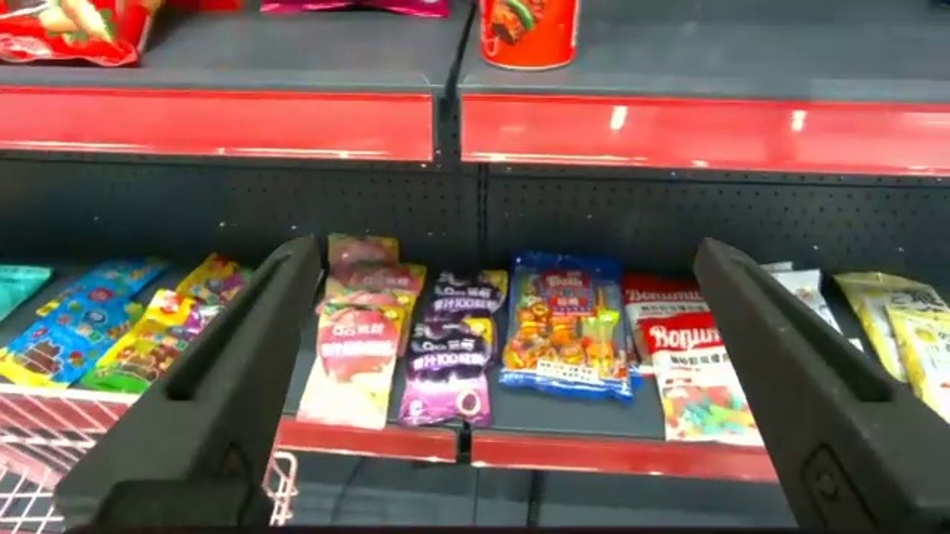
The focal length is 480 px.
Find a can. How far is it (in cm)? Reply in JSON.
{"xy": [529, 27], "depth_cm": 29.4}
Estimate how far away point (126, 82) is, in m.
0.303
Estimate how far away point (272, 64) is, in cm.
31.9
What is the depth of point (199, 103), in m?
0.297
